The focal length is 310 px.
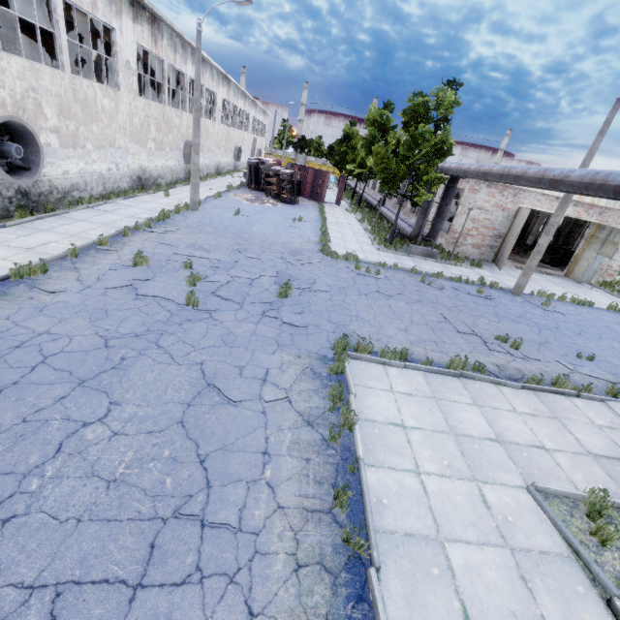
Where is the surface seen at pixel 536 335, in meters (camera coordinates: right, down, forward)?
(8.46, 0.96, 11.59)

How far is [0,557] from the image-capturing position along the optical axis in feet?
10.7

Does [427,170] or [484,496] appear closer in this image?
[484,496]

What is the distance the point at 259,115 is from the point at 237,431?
61.8 metres

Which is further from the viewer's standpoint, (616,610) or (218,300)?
(218,300)

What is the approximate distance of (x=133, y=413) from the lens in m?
5.16

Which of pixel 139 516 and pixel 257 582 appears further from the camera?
pixel 139 516

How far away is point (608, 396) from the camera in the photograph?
8.64 metres

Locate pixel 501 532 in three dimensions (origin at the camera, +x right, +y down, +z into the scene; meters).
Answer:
(2.82, 3.27, 4.56)

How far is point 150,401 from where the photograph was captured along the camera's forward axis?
5.45 m

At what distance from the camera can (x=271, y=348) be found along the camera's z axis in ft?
24.9

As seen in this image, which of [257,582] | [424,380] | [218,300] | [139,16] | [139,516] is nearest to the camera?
[257,582]

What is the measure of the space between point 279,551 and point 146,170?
23.7 metres

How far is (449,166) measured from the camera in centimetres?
1590

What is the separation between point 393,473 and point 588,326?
45.9 feet

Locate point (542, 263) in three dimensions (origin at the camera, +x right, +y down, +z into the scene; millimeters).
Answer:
(18989, -3750, 25266)

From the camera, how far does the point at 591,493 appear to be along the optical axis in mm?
5199

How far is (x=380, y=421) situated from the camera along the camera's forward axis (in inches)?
239

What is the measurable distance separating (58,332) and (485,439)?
9.12m

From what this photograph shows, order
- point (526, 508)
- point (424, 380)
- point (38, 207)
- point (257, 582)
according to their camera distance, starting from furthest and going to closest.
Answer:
point (38, 207)
point (424, 380)
point (526, 508)
point (257, 582)

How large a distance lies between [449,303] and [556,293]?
9.90 m

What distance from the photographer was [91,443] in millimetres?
4566

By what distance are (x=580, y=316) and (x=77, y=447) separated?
1940 cm
